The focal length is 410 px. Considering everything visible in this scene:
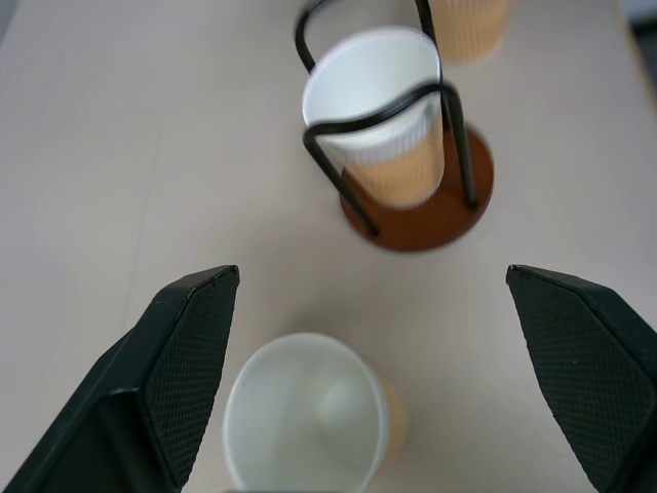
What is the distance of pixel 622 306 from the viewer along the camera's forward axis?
0.07 metres

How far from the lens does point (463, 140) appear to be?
0.735 feet

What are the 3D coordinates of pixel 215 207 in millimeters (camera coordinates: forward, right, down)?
(347, -98, -34)

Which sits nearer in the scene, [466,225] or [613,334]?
[613,334]

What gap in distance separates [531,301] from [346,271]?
0.19m

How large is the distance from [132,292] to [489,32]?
346mm

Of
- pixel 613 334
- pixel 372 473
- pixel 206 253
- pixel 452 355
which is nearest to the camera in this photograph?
pixel 613 334

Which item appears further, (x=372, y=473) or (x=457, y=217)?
(x=457, y=217)

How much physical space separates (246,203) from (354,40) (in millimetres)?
167

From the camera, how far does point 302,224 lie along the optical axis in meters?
0.31

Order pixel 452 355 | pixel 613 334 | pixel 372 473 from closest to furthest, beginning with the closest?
pixel 613 334, pixel 372 473, pixel 452 355

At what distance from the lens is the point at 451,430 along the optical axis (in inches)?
8.80

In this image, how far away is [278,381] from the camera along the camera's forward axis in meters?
0.21

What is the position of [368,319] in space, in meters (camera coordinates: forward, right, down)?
(0.265, 0.025, 0.047)

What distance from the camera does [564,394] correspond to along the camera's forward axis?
0.08 metres

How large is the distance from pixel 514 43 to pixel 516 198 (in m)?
0.12

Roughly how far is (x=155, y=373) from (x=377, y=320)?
0.21 m

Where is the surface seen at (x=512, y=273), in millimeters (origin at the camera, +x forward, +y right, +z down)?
(103, 47, 7)

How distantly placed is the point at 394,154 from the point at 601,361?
148 millimetres

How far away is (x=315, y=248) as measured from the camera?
0.969 ft

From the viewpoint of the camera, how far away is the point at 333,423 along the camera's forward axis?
0.825ft

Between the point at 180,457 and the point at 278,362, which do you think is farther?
the point at 278,362

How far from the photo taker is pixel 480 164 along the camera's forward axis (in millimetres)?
264
